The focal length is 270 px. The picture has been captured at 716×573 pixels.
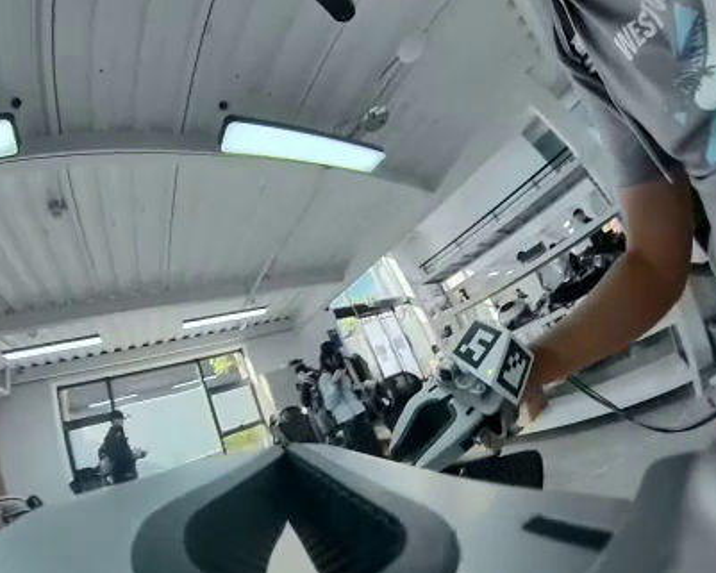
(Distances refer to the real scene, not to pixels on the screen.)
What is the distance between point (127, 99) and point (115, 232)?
1.17 metres

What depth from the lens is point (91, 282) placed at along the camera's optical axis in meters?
1.86

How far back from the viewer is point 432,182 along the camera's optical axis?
333.6cm

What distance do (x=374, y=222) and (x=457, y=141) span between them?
1.35 m

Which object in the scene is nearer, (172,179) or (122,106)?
(122,106)

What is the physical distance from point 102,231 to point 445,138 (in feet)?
10.89

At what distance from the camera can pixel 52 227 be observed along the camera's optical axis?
1.21 metres

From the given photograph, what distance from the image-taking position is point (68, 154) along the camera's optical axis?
2.895 feet

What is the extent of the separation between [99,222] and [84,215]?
13.4 centimetres

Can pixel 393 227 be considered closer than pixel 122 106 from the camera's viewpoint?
No

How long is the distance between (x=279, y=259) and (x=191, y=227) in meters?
1.29

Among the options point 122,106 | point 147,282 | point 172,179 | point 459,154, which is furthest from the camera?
point 459,154

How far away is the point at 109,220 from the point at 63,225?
0.38 m

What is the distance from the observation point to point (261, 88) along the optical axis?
4.708 feet

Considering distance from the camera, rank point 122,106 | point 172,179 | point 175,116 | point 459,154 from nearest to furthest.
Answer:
point 122,106 → point 175,116 → point 172,179 → point 459,154

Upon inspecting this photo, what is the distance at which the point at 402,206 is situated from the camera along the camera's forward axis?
350.1 cm

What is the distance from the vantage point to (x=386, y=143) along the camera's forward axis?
241.1 centimetres

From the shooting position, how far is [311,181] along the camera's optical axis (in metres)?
2.39

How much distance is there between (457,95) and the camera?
87.76 inches

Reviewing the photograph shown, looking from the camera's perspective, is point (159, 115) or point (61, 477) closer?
point (159, 115)

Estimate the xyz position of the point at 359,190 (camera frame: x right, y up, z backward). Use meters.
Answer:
(0.042, 1.009, -2.812)

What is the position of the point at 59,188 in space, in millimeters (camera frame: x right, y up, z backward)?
(-1910, 751, -1066)

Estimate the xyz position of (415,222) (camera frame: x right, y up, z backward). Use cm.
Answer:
(75.7, 83.9, -360.2)
